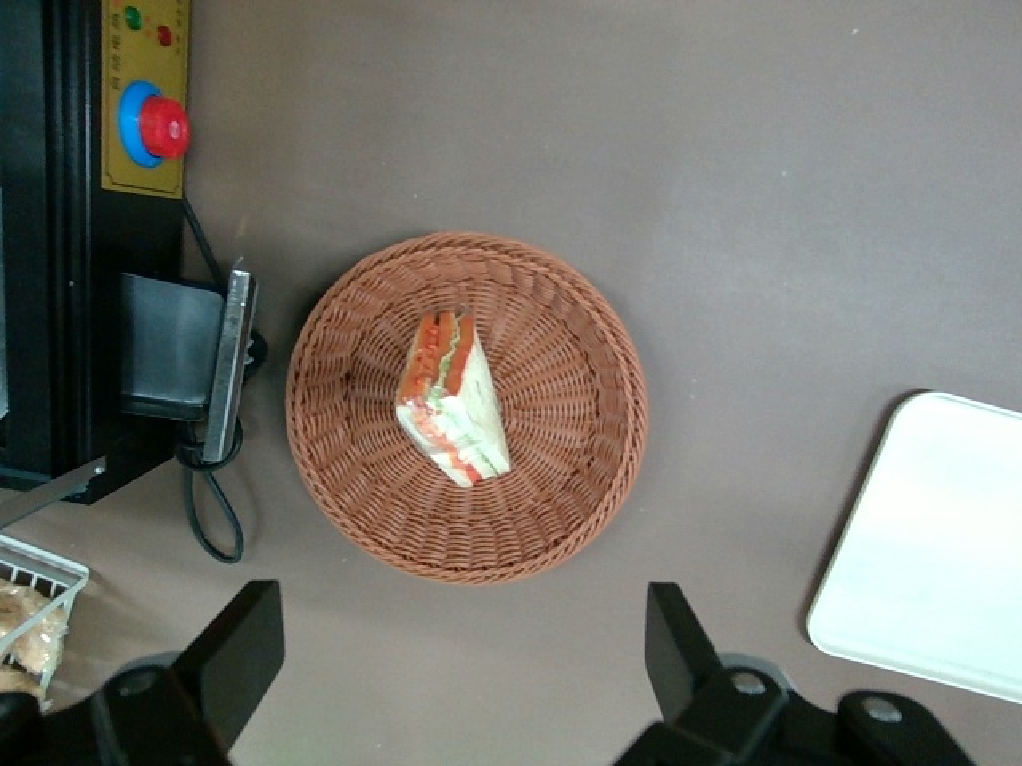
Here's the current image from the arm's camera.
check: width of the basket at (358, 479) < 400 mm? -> yes
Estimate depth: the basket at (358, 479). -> 55.0 cm
